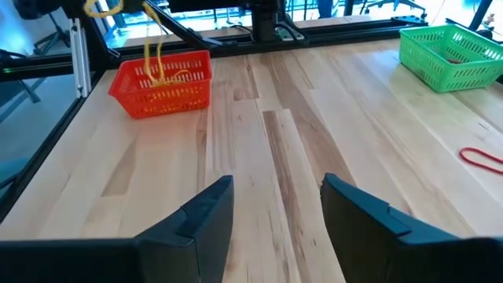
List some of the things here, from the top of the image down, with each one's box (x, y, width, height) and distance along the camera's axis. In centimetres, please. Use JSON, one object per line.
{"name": "green plastic basket", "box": [399, 24, 104, 69], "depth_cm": 49.1}
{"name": "red plastic basket", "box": [109, 50, 102, 69], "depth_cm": 44.9}

